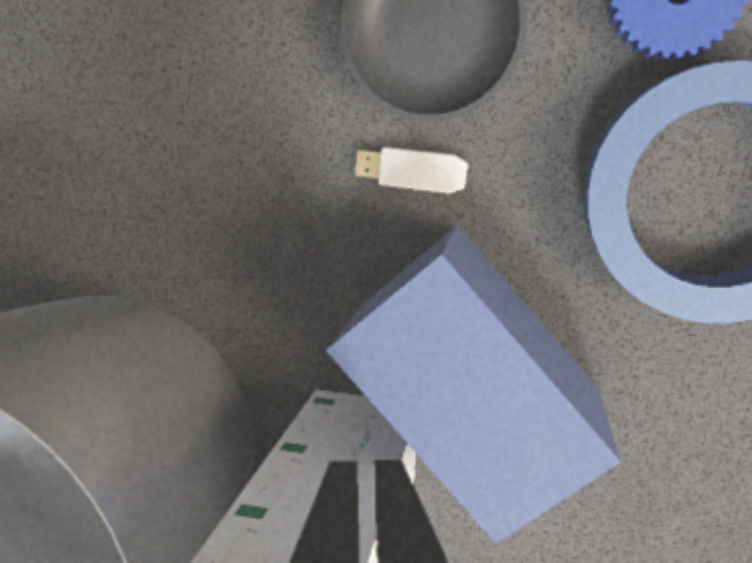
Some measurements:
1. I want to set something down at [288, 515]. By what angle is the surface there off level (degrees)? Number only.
90
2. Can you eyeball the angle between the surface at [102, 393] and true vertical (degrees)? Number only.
1
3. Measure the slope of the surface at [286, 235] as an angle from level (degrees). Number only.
0
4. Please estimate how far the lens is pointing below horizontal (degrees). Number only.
73
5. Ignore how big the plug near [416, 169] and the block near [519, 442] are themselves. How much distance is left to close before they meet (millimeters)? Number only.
16
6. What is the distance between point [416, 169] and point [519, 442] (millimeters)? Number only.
131
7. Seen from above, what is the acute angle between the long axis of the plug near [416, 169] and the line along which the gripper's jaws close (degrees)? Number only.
7
